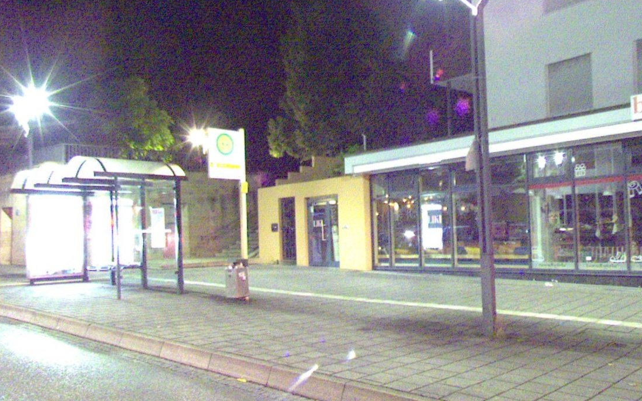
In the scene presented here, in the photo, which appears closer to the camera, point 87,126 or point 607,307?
point 607,307

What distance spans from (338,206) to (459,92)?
10.1 metres

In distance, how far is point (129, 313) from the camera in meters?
9.66

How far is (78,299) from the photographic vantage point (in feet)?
38.1

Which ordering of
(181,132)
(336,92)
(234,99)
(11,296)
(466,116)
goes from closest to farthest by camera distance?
(11,296) → (466,116) → (336,92) → (181,132) → (234,99)

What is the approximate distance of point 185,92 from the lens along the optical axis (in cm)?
6700

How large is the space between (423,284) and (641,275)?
4.43 meters

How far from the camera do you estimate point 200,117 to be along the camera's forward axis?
61.6 meters

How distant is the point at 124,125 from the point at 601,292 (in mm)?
27750

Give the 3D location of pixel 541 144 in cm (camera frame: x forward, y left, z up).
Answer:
(1225, -472, 117)

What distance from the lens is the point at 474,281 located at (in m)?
13.0

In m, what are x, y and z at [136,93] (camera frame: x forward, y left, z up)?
(32.32, 9.87, 5.59)

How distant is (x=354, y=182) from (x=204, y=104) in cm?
4736

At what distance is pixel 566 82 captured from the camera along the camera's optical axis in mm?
16070

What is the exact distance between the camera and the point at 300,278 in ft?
50.2

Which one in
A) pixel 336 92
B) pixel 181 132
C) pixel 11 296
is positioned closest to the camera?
pixel 11 296

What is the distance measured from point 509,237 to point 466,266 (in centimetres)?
315

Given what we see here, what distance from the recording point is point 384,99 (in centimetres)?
2613

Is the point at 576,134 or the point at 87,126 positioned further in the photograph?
the point at 87,126

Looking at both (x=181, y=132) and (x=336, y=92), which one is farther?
(x=181, y=132)

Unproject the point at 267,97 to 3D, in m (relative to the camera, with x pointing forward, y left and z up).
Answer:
(62.41, 5.54, 10.55)

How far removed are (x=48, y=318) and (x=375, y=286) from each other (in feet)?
21.2

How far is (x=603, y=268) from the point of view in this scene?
460 inches
